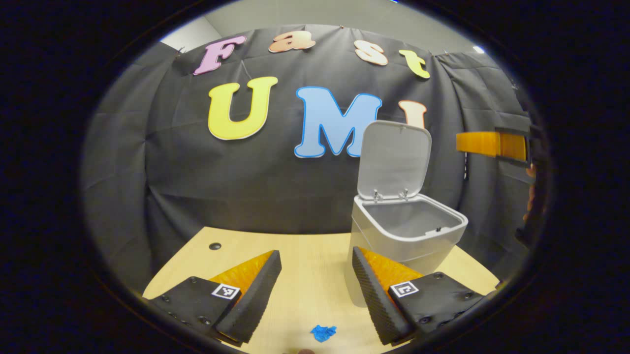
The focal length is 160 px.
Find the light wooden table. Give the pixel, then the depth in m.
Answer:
[305, 265], 0.500 m

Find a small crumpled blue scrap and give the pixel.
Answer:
[322,333]

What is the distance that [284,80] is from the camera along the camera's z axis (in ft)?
1.735

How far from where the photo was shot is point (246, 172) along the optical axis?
609mm

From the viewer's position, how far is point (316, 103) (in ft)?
1.834

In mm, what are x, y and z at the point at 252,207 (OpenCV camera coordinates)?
(-272, 128, 646)

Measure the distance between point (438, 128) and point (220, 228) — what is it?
4.258 feet

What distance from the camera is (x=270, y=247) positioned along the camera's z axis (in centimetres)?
59.7

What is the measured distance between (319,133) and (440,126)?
685mm

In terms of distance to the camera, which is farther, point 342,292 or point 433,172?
point 433,172

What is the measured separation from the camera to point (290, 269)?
0.472 metres

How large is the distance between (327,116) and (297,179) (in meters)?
0.314

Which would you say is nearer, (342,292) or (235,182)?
(342,292)

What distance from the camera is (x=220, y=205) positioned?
0.634m

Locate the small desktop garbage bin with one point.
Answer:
[401,233]

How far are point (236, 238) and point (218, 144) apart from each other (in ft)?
1.609

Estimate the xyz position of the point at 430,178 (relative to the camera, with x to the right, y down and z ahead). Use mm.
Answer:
(571, -16, 621)

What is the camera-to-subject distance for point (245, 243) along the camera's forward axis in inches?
23.89

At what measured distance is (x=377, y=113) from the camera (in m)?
0.585
